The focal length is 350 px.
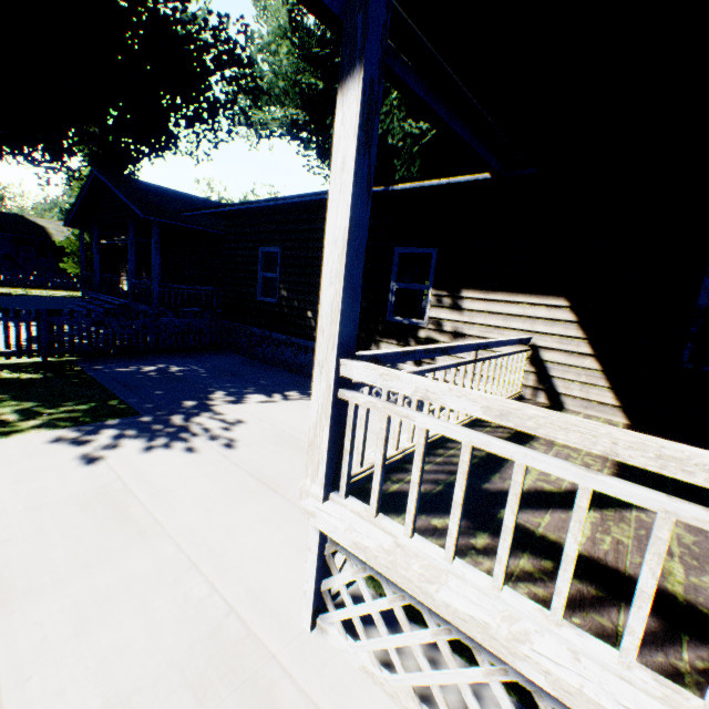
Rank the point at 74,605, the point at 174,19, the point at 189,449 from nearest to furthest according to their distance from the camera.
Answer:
the point at 74,605 → the point at 189,449 → the point at 174,19

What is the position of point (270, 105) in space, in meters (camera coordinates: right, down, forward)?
(-7.96, -23.66, 33.72)

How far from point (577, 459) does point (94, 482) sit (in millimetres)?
5489

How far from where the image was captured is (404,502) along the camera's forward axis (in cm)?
268

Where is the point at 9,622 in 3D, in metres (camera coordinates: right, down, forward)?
(-2.41, 1.87, 2.48)

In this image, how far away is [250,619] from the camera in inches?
105

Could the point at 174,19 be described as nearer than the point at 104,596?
No

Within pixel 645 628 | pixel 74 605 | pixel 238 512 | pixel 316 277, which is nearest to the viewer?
pixel 645 628

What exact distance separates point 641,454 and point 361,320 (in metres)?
7.31

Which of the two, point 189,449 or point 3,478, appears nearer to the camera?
point 3,478

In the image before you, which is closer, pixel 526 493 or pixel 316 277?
pixel 526 493

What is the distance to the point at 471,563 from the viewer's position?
2.12 m

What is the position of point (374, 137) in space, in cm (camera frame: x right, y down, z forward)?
(13, -132, 217)

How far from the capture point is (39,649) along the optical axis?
2.32 m

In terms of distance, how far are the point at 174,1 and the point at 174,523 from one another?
2965cm

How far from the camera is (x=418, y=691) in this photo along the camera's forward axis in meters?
2.31

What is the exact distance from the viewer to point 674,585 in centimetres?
211

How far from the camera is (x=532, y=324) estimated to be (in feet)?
20.0

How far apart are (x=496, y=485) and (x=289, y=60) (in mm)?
44058

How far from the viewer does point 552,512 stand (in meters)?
2.75

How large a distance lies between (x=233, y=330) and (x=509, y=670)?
39.1 feet

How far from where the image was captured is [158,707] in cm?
208

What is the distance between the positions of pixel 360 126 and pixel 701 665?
3.19 metres
